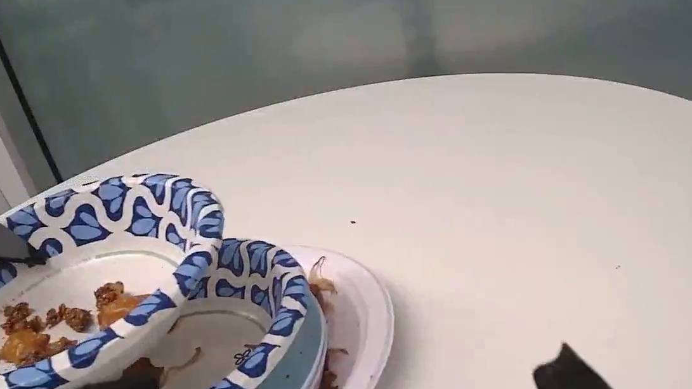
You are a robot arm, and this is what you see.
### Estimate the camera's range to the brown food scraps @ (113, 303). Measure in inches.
Depth: 13.6 inches.

